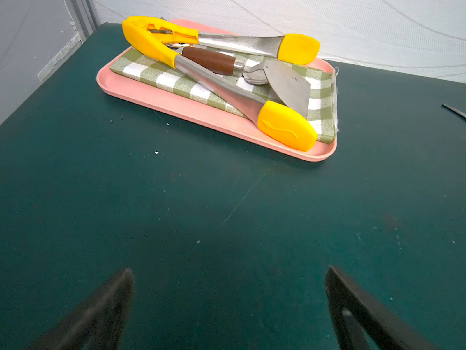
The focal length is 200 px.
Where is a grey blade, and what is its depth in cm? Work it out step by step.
Pixel: (291, 86)
Endpoints: (263, 66), (308, 102)
Apparent span = √((308 − 263)² + (102 − 66)²) = 58 px
Actual span ≈ 7.5 cm
Depth = focal length × actual span ÷ apparent span = 200 × 7.5 ÷ 58 = 25.9 cm
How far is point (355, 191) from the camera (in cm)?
20.5
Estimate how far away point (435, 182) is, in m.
0.226
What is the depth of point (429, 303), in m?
0.152
